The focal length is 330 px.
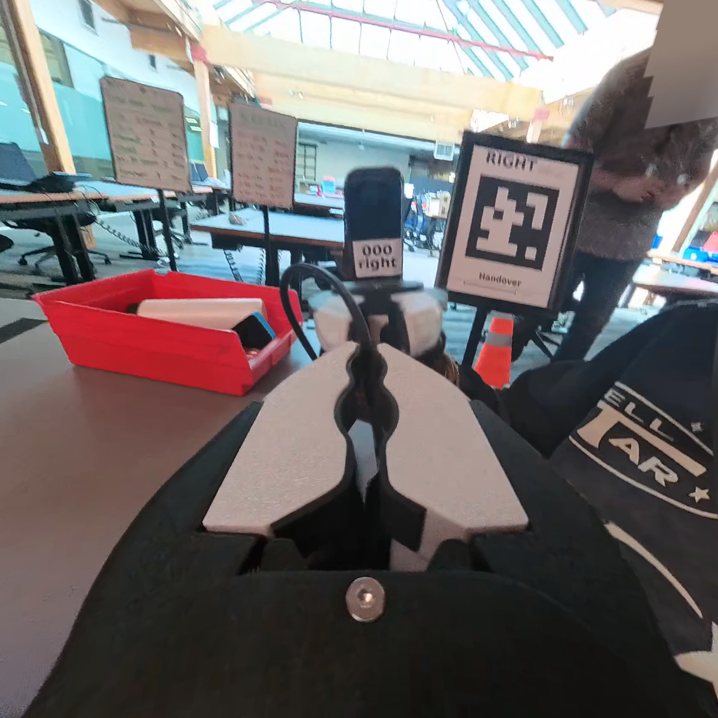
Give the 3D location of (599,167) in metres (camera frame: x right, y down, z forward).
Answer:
(0.940, -0.742, 1.297)

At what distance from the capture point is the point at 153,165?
129.9cm

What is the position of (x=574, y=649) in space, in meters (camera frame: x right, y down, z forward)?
(0.029, 0.039, 0.042)

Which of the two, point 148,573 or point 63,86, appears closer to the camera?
point 148,573

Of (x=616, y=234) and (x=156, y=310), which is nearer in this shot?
(x=156, y=310)

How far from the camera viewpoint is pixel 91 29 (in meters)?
5.049

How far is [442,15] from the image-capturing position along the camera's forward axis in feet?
15.625

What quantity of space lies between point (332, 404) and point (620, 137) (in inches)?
66.62

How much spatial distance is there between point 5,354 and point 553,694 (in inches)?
28.23

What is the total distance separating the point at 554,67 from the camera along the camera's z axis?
198.16 inches

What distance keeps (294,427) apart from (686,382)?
0.318 m

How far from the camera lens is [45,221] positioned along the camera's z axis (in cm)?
263.9

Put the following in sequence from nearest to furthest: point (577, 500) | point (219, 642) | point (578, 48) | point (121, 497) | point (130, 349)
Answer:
point (219, 642) → point (577, 500) → point (121, 497) → point (130, 349) → point (578, 48)

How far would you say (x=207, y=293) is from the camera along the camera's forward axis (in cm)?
62.7

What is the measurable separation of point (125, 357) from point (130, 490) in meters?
0.227

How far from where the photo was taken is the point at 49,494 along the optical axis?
0.986ft

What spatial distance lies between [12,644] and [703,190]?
609.6 cm

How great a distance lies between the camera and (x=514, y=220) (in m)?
0.620

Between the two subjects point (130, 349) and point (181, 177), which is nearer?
point (130, 349)

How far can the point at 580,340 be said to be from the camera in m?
1.646

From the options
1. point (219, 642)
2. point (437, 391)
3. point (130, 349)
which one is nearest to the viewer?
point (219, 642)

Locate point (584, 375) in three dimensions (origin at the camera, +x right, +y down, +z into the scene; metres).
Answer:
(0.237, 0.019, 0.339)

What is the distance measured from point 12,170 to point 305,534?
452.8cm
